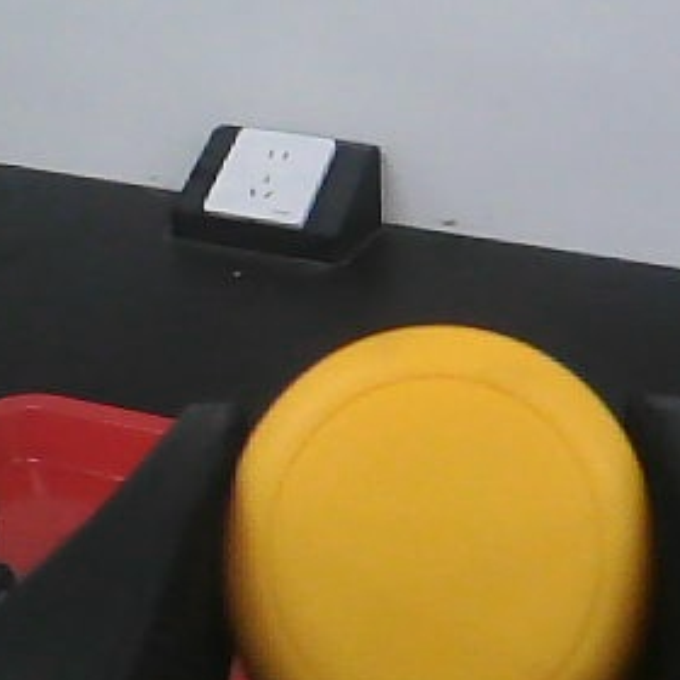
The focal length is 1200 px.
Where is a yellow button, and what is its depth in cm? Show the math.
Location: (443, 518)
Opposite edges: (229, 558), (647, 558)
Size in pixels = 647 - 229 = 418 px
Real size ~ 3.4 cm
Depth = focal length * real size / size in pixels = 1200 * 3.4 / 418 = 9.8 cm
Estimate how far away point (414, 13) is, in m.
0.92
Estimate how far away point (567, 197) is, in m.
0.94
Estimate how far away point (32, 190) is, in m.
1.05
